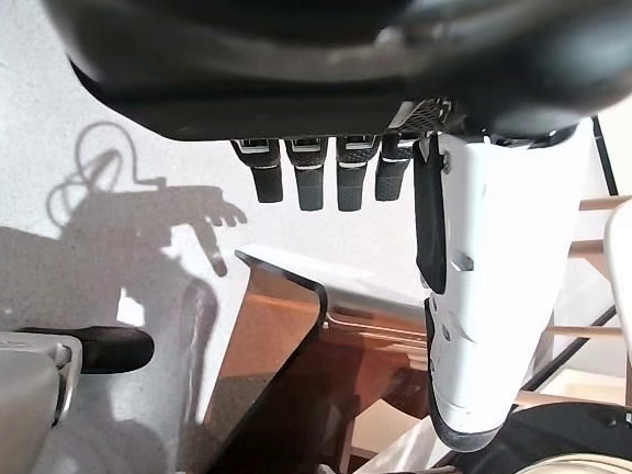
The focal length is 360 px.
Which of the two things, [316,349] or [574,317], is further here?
[574,317]

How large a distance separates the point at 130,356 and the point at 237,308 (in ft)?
0.580

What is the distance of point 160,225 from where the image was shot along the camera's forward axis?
0.583m

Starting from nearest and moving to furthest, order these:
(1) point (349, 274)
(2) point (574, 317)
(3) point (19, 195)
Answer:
(3) point (19, 195)
(1) point (349, 274)
(2) point (574, 317)

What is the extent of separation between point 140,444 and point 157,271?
0.254m

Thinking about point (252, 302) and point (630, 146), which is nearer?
point (252, 302)

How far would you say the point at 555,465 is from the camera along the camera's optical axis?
430mm

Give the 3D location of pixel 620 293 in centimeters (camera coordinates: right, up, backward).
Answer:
(48.4, -9.0, -54.3)

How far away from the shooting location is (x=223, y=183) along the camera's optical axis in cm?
64.3

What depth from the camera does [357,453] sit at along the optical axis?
27.93 inches

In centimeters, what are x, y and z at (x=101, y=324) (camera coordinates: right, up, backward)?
(-31.3, -12.7, -52.6)

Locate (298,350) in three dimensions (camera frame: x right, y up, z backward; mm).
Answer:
(-16, -107, -334)

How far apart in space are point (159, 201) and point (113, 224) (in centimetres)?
7.6

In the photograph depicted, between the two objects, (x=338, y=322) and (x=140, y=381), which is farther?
(x=140, y=381)

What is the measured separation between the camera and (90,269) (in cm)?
52.8

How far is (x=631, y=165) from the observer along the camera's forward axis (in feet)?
4.444

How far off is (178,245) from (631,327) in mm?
741

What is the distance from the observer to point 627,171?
1.368m

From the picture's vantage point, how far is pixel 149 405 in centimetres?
54.2

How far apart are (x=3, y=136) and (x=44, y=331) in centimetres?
27.7

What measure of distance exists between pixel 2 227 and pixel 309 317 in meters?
0.493

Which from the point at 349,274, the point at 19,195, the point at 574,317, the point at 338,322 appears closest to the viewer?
the point at 338,322

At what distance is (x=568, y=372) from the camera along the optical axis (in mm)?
970
